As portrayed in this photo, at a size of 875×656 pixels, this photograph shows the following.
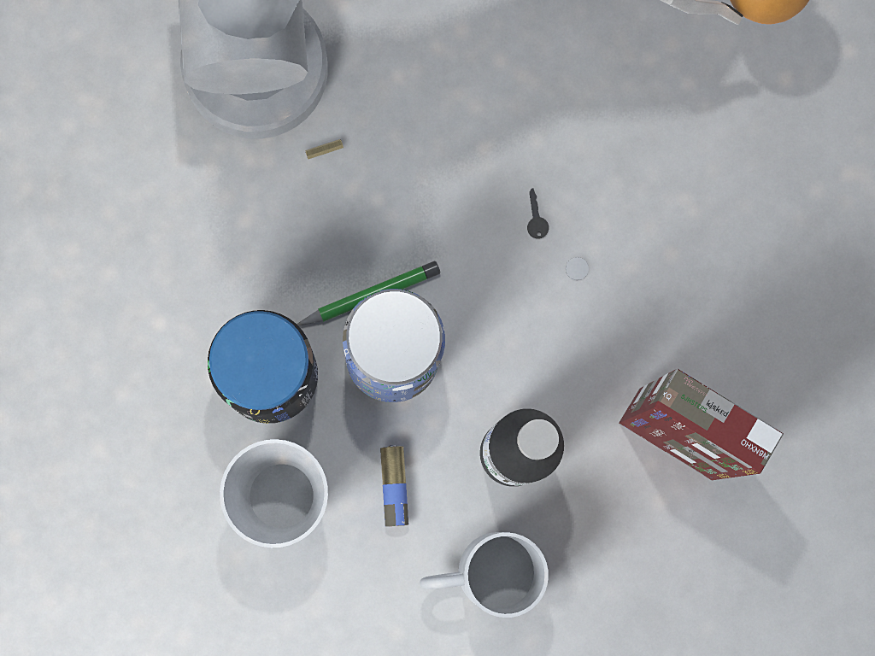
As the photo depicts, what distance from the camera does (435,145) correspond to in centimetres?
145.9

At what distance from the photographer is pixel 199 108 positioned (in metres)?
1.423

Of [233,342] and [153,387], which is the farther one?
[153,387]

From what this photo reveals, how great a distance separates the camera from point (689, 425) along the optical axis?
4.097 ft

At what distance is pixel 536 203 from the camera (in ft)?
4.764

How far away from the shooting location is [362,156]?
145.5 cm

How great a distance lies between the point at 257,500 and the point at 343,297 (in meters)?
0.198

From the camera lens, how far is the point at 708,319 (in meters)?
1.448

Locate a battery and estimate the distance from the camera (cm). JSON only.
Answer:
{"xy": [394, 486], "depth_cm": 139.7}

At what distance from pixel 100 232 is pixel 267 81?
23.9cm

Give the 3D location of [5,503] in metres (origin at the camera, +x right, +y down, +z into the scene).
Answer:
(-0.383, 0.156, 1.403)

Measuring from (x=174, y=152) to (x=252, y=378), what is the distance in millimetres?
273

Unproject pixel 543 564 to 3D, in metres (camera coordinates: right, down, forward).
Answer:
(0.088, 0.197, 1.321)

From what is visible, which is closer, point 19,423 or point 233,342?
point 233,342

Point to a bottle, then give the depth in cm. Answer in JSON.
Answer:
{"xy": [522, 448], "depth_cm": 119.6}

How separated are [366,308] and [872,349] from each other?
48.6 centimetres

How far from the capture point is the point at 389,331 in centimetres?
128.5

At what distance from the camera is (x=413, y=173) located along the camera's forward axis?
1.454 meters

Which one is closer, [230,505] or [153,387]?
[230,505]
